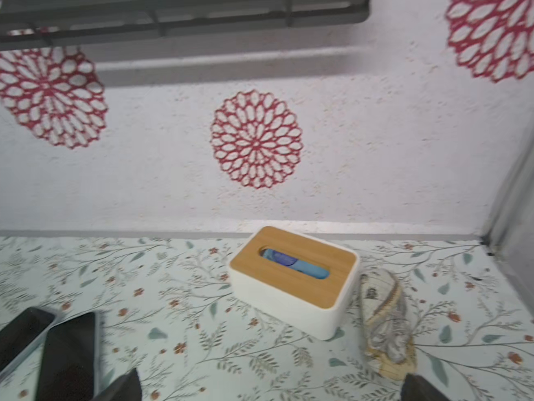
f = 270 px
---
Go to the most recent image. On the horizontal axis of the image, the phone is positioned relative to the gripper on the left.
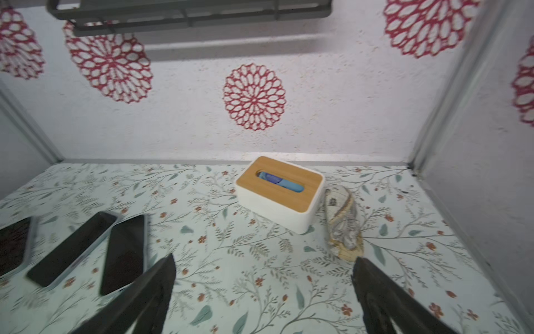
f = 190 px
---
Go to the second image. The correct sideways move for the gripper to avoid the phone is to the right.
